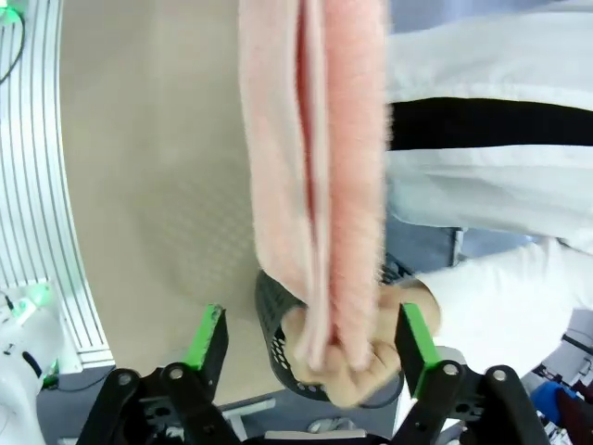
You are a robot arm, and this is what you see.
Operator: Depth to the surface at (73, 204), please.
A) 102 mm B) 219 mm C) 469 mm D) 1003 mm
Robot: C
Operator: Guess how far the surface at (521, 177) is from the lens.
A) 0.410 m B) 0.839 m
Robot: A
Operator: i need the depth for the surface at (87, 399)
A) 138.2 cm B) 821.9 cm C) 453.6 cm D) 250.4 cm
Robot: A
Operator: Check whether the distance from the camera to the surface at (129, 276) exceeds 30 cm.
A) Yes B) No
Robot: A
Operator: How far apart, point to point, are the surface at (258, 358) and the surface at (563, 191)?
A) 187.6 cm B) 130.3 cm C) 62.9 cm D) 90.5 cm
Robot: C
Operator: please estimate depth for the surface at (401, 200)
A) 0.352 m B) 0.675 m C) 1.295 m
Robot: B
